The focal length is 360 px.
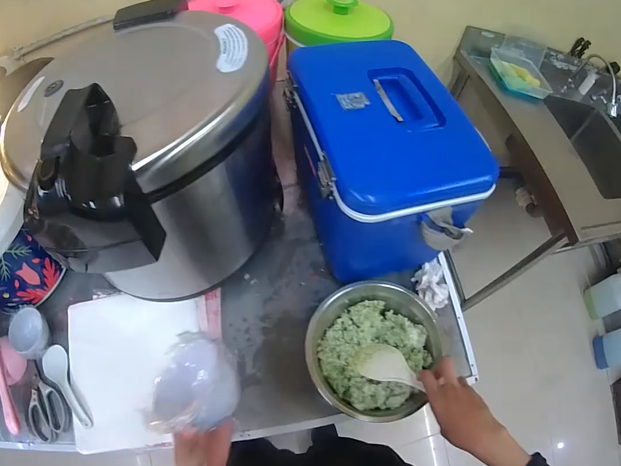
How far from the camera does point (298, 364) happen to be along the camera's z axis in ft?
1.78

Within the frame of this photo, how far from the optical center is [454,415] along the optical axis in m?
0.36

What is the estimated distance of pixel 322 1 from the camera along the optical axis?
2.044 ft

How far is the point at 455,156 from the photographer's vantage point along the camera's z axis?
42.1 centimetres

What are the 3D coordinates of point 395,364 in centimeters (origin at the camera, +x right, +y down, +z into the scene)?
(12.9, 19.2, 49.4)

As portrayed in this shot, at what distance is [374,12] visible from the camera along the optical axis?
0.63m

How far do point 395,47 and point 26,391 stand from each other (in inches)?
34.56

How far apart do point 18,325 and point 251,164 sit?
1.716ft

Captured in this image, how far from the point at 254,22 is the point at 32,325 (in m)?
0.71

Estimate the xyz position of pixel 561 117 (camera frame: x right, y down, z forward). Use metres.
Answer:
(1.245, -0.615, 1.381)

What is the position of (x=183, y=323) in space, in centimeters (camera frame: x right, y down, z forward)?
(-21.3, 14.8, 55.4)

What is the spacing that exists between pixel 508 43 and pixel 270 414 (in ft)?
4.40

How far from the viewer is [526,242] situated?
165.5cm

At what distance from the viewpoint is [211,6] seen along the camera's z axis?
1.889ft

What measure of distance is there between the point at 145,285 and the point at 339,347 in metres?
0.34

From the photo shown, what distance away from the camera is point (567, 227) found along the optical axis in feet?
2.45

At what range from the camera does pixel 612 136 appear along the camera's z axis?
987 mm
